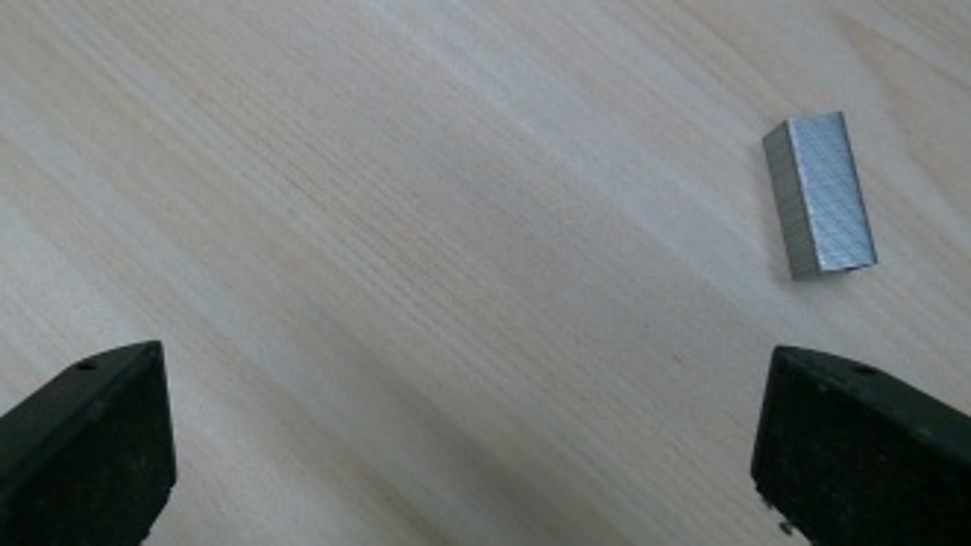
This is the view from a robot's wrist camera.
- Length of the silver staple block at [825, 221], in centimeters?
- The real-world length of the silver staple block at [825, 221] comes to approximately 3.3 cm.
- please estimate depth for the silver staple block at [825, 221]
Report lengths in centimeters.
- The silver staple block at [825, 221] appears at a camera distance of 13.2 cm.
